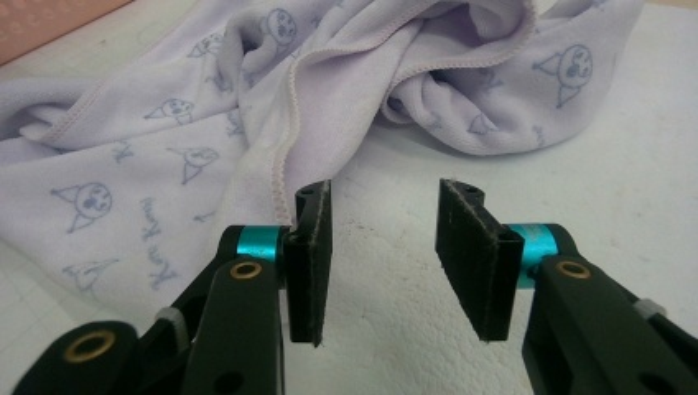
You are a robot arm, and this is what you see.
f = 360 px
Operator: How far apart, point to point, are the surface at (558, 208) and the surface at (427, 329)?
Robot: 0.088 metres
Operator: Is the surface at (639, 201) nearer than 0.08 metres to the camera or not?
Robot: No
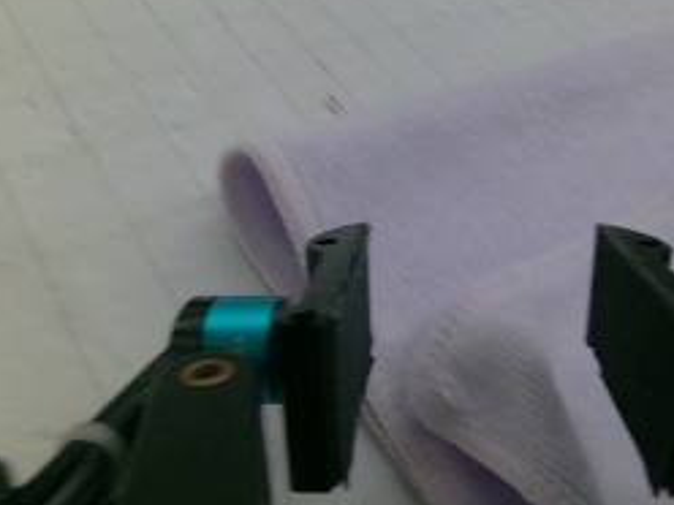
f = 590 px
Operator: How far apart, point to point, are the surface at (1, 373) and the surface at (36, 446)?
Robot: 0.017 metres
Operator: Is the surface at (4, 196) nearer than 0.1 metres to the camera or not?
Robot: No
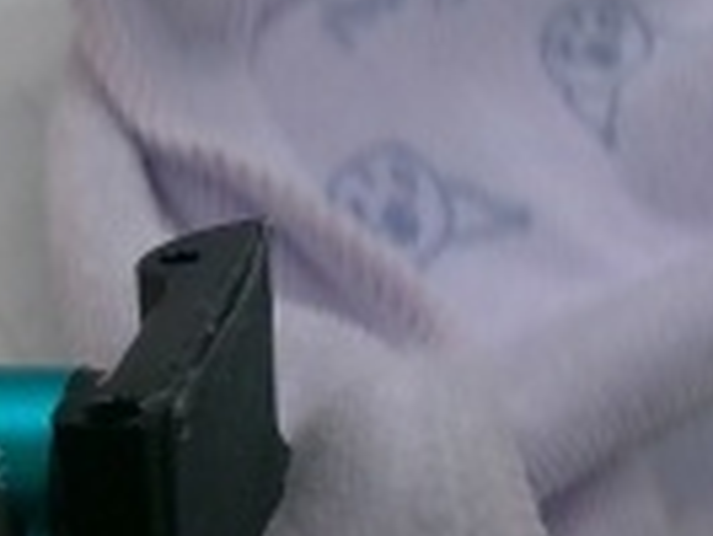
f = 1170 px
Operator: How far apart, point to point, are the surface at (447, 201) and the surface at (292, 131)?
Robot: 0.024 metres
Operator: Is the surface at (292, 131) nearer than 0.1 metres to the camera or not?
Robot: No
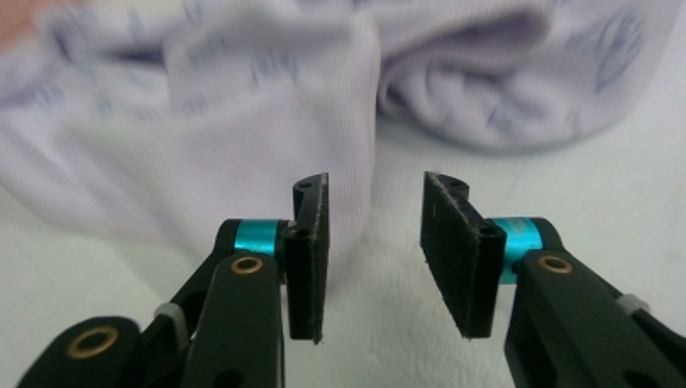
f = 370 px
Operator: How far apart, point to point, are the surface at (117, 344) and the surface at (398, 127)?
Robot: 0.158 metres
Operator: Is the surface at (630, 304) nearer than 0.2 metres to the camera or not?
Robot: Yes
